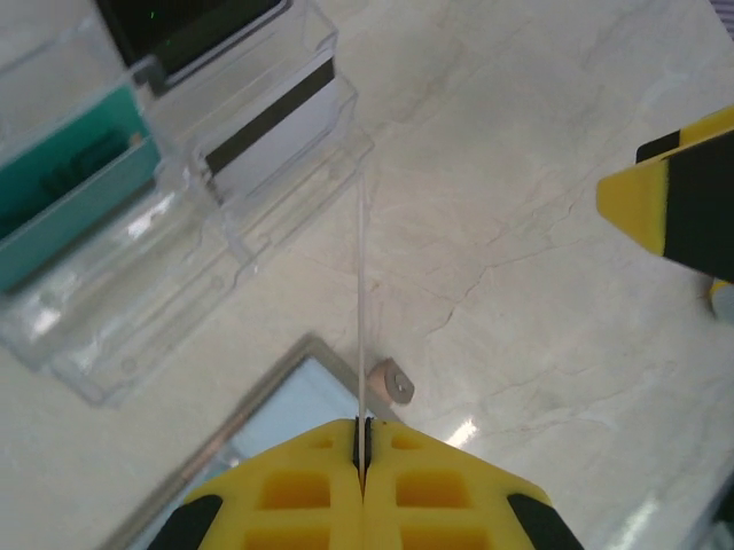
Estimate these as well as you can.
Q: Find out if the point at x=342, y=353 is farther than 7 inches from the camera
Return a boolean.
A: true
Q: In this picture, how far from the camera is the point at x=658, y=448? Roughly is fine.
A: 13 inches
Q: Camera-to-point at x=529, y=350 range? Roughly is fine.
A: 12 inches
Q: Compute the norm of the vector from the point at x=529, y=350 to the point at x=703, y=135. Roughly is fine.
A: 6 inches
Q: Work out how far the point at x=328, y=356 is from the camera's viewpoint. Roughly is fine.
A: 10 inches
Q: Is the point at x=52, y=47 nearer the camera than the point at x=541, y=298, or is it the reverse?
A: the point at x=52, y=47
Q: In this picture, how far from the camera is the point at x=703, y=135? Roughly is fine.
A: 9 inches
